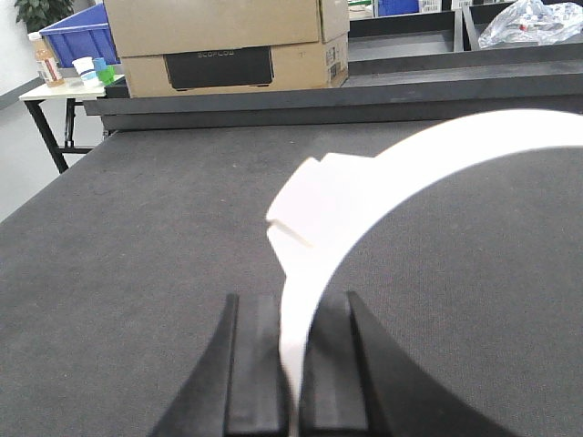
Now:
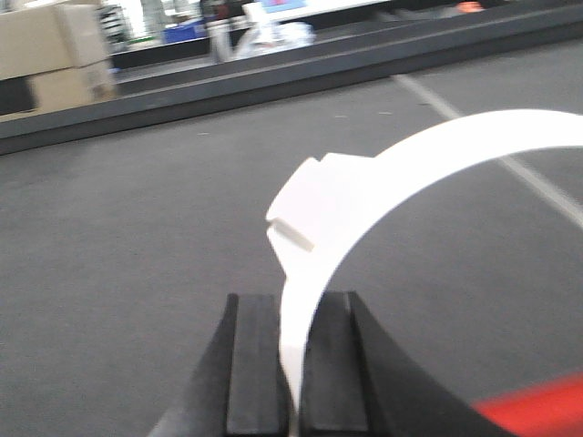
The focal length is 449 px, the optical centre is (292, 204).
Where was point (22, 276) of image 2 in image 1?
[17, 285]
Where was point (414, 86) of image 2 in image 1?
hidden
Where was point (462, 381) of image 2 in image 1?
[479, 404]
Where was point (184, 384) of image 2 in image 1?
hidden
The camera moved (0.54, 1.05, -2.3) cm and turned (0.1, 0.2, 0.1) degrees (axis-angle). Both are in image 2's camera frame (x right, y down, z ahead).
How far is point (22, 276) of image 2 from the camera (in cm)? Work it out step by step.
Same point in image 1: (17, 285)
Lens distortion: small
Without the rotation = (17, 285) rotated by (-0.1, -0.2, -0.1) degrees = (15, 286)
Disparity in y = 286 - 276 = 10 px
Pixels from centre = 286 - 204 = 82 px
Depth = (focal length * move down - pixels from centre * move ahead) / disparity = (449 * 1.05 - 82 * (-2.3)) / 10 = (471.45 - (-188.6)) / 10 = 660.05 / 10 = 66.0 cm
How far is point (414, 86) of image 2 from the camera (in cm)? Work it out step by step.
Same point in image 1: hidden, so can't triangulate
Depth ≈ 102.6 cm
